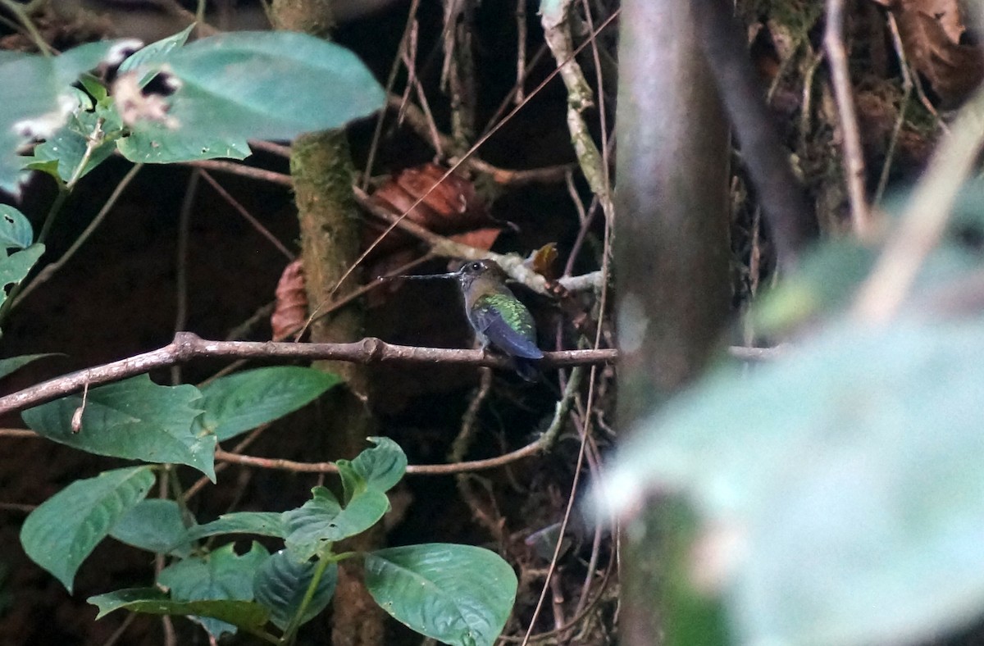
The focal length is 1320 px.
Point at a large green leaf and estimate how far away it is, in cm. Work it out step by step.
Position in the image: (262, 88)
Endpoints: (133, 126), (375, 80)
Apparent size = sqrt((375 - 133)^2 + (126 - 80)^2) = 246 px
Physical size ≈ 9.0 cm
Distance from the camera = focal length * physical size / apparent size = 1320 * 9.0 / 246 = 48.3 cm
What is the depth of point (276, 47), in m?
0.488
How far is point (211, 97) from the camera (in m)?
0.478
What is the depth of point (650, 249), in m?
0.489
